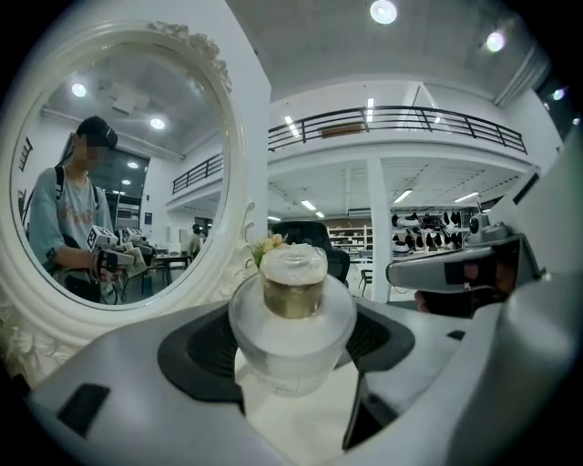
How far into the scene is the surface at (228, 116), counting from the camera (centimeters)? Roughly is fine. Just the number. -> 30
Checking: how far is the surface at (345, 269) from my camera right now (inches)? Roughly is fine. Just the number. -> 26
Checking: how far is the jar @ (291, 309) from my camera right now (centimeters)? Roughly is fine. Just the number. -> 7
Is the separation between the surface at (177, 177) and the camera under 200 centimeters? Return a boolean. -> false
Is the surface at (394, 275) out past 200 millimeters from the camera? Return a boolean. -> false
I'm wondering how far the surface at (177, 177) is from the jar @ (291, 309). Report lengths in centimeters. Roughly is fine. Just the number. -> 572
